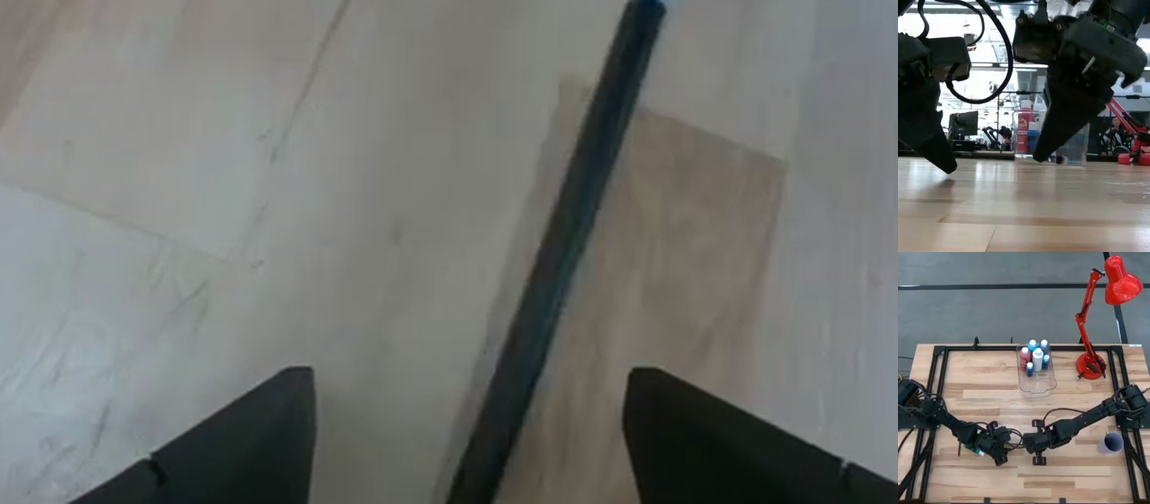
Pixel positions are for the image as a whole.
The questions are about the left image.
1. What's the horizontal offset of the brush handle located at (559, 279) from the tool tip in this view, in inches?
0.6 in to the right
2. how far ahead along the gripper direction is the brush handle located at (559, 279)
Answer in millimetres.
23 mm
